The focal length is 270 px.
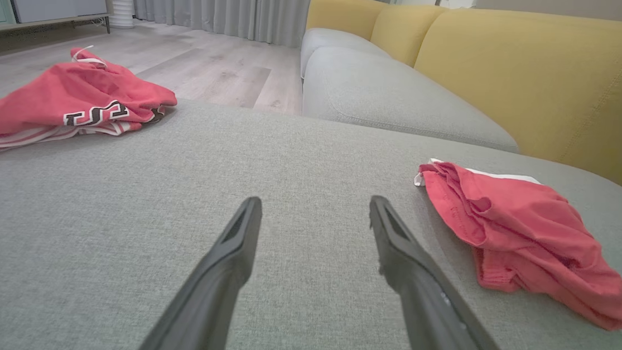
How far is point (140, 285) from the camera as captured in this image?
0.568 feet

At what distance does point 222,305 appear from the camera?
68mm

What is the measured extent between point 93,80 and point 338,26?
270.9cm

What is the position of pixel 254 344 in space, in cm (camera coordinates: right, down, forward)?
(-3.4, 10.1, 15.9)

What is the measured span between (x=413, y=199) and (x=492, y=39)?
102.5 centimetres

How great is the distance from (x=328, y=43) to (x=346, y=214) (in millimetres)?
1621

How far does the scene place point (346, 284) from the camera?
19.7 centimetres

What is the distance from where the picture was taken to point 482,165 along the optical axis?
1.326 feet

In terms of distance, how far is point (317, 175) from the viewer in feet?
0.982

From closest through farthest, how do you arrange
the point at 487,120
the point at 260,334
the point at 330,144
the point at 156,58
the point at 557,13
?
the point at 260,334, the point at 330,144, the point at 487,120, the point at 557,13, the point at 156,58

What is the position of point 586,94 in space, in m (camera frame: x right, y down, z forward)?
(0.659, -0.195, 0.620)

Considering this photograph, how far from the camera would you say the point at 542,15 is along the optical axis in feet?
2.762

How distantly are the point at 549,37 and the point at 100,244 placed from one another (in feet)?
3.597

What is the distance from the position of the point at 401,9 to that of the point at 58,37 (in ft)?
8.482

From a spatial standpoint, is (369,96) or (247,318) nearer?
(247,318)

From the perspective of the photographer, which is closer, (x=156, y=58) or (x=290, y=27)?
(x=156, y=58)

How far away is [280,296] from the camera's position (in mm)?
183

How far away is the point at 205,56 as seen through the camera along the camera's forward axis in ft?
7.530

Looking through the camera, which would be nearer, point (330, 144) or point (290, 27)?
point (330, 144)

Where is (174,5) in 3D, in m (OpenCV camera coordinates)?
(-1.632, -2.032, 3.278)

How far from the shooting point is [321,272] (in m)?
0.202

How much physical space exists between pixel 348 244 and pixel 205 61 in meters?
2.297

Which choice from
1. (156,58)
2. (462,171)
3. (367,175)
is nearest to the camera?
(462,171)
